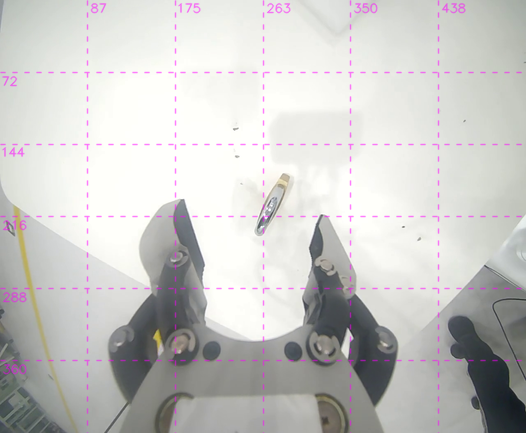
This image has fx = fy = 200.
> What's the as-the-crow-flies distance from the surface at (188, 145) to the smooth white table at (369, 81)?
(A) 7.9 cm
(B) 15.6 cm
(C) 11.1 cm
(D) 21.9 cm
B
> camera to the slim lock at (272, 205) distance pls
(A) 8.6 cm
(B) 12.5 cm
B
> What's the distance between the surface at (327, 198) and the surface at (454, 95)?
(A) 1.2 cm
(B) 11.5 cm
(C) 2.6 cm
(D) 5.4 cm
B
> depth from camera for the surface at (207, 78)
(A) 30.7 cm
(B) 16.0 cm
B
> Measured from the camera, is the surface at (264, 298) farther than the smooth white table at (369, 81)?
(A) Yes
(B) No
A
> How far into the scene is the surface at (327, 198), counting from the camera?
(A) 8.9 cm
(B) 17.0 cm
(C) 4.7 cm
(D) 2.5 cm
B
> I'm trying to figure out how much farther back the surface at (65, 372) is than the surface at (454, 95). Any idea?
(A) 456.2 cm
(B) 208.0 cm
B
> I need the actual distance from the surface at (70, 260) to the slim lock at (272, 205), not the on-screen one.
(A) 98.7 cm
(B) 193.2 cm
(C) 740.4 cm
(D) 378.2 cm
B
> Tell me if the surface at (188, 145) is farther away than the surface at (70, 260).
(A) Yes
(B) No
B
